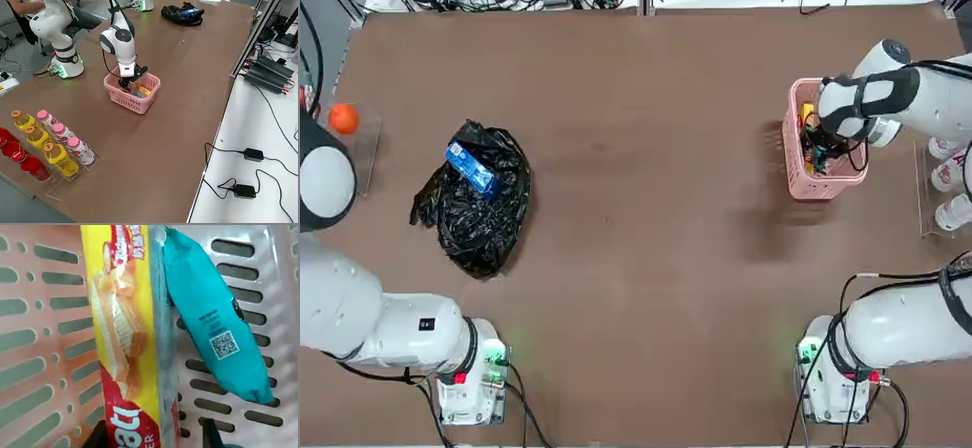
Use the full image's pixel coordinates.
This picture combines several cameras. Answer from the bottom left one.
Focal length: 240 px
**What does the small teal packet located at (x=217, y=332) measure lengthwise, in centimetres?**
12.4 cm.

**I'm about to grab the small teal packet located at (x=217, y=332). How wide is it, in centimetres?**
3.6 cm.

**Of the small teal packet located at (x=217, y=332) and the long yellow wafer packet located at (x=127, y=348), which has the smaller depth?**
The long yellow wafer packet.

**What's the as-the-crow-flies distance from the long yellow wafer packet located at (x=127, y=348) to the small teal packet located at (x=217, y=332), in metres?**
0.066 m.

